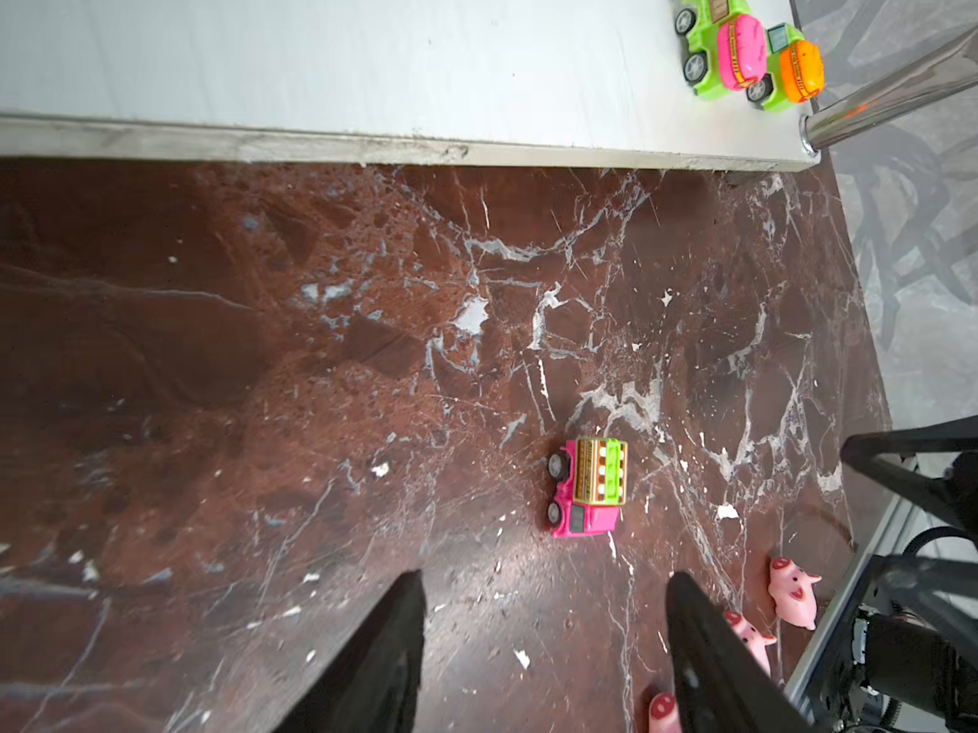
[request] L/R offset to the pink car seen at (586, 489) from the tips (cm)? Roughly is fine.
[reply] 2 right
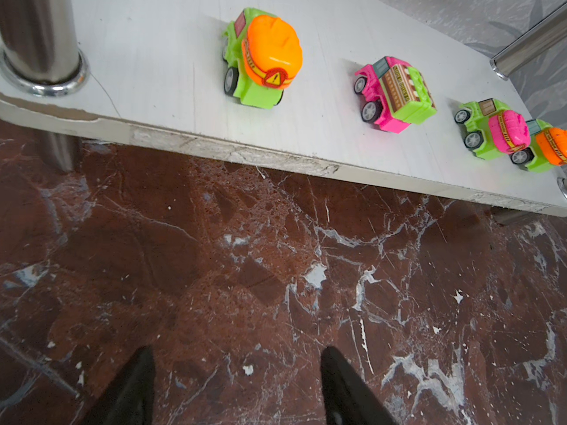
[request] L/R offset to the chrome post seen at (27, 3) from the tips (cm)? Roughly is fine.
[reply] 6 left
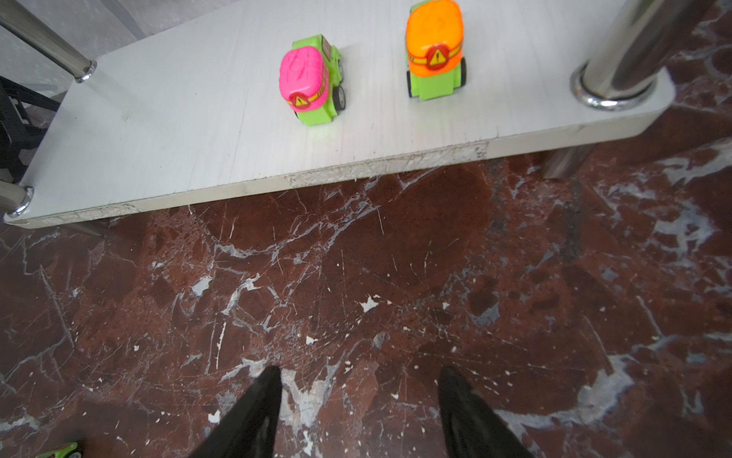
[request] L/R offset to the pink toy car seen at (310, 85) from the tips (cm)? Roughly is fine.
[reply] 2 left
